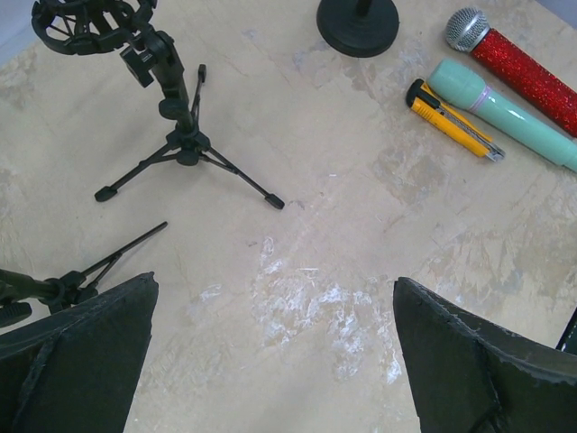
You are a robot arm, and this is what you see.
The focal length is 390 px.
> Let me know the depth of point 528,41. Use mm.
542 millimetres
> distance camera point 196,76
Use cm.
47.4 centimetres
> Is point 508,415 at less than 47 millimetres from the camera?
no
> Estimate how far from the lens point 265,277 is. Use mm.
420 millimetres
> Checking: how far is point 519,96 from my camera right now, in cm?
51.1 centimetres
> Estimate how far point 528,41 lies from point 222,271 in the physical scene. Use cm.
53.1 centimetres
